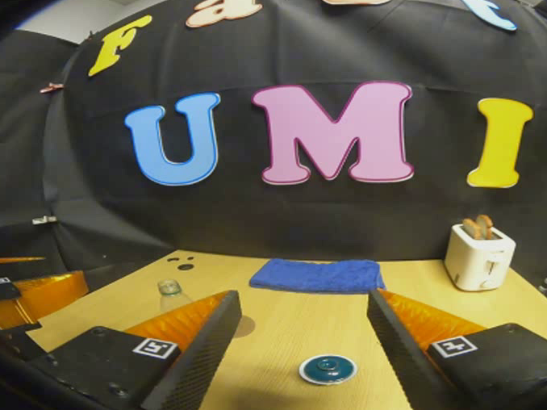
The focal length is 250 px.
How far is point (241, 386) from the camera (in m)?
0.293
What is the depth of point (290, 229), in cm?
68.3
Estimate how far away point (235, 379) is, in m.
0.308
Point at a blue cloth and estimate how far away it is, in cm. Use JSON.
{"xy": [319, 275], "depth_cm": 67.8}
